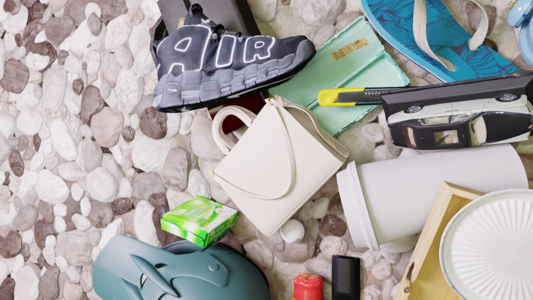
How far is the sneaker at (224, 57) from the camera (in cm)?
57.5
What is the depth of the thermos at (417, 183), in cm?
52.9
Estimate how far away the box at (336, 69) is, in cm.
61.2
